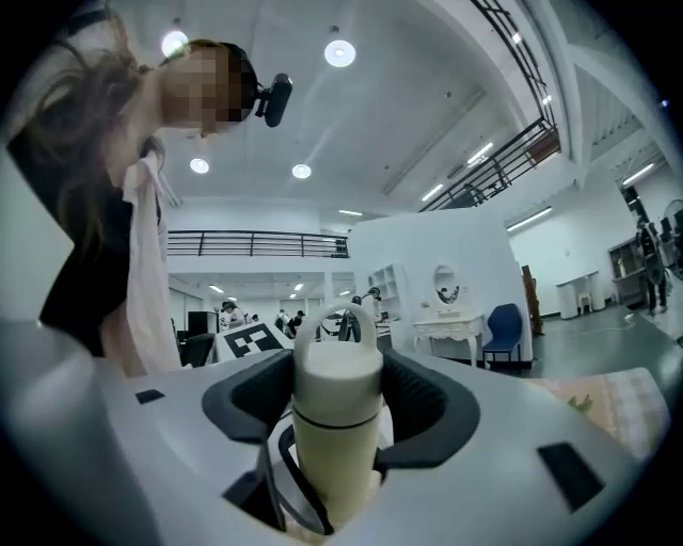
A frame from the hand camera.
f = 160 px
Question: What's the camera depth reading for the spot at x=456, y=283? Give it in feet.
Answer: I'd estimate 6.7 feet.

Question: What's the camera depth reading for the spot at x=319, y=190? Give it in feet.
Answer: I'd estimate 19.7 feet.

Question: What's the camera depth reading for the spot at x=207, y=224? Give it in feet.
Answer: I'd estimate 14.1 feet.

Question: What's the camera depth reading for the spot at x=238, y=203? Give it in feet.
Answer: I'd estimate 16.3 feet.

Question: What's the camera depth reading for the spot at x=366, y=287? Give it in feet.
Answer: I'd estimate 13.6 feet.

